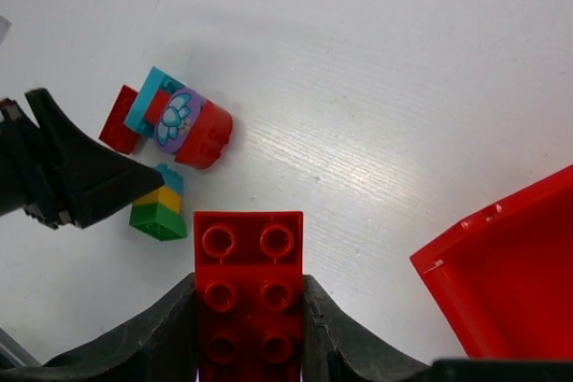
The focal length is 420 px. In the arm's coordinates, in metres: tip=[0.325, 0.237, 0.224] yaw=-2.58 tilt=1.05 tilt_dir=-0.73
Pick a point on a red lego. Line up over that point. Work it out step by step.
Red lego: at (249, 265)
Going straight down, the gripper lands at: (251, 284)
Gap right in the image ~ 0.010 m
Gap up in the image ~ 0.005 m
Image right, in the arm's axes = (cos(yaw), sin(yaw)) = (cos(-2.58), sin(-2.58)) = (-0.846, -0.533)
Image up, in the arm's axes = (-sin(yaw), cos(yaw)) = (0.533, -0.846)
Move = gap right * image right + gap up * image up = 0.010 * (-0.846, -0.533) + 0.005 * (0.533, -0.846) = (-0.006, -0.010) m
Goal = tip + move = (0.325, 0.237) + (-0.006, -0.010) = (0.319, 0.227) m
Distance to move = sqrt((-0.006)**2 + (-0.010)**2) = 0.012 m
Lined up before moving (within 0.02 m)? 0.012 < 0.02, so yes
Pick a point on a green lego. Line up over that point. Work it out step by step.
Green lego: at (154, 217)
Going straight down, the gripper lands at: (251, 284)
Gap right in the image ~ -0.183 m
Gap up in the image ~ 0.056 m
Image right, in the arm's axes = (cos(yaw), sin(yaw)) = (cos(-2.58), sin(-2.58)) = (-0.846, -0.533)
Image up, in the arm's axes = (-sin(yaw), cos(yaw)) = (0.533, -0.846)
Move = gap right * image right + gap up * image up = -0.183 * (-0.846, -0.533) + 0.056 * (0.533, -0.846) = (0.185, 0.050) m
Goal = tip + move = (0.325, 0.237) + (0.185, 0.050) = (0.510, 0.287) m
Distance to move = sqrt(0.185**2 + 0.050**2) = 0.192 m
Lined up before moving (within 0.02 m)? 0.192 >= 0.02, so no
